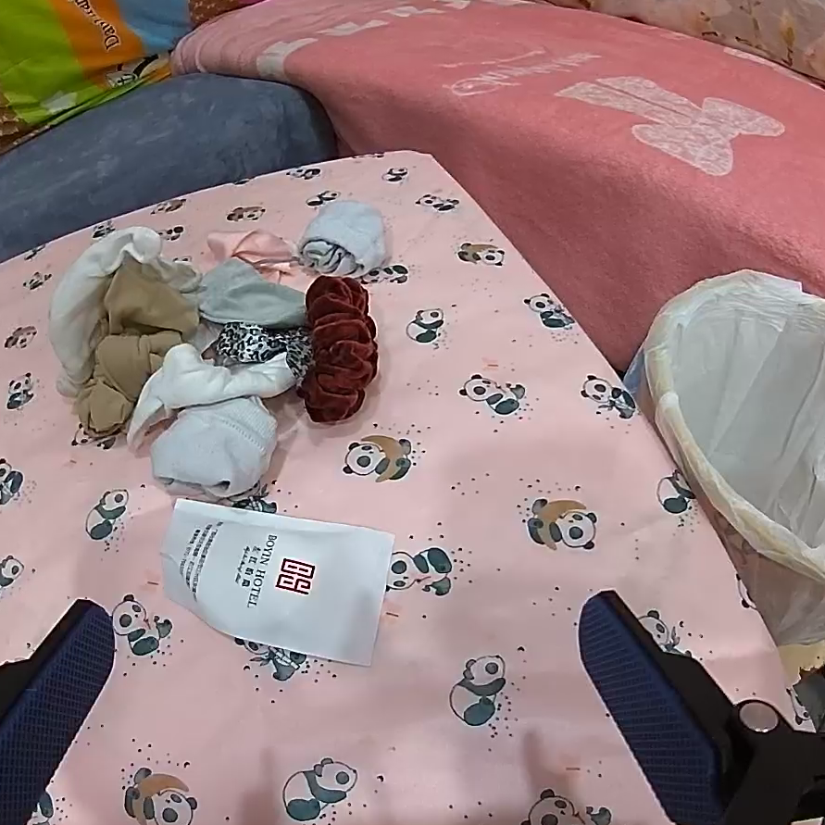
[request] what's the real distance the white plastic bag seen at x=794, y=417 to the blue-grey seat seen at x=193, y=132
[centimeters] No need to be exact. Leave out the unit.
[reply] 80
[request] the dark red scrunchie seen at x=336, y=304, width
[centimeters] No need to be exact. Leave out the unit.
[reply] 3
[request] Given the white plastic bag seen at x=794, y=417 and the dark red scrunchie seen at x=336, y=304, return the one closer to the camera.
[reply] dark red scrunchie
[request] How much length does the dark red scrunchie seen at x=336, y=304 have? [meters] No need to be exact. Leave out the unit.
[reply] 0.08
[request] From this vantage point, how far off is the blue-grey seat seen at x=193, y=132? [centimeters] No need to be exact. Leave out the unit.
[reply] 70
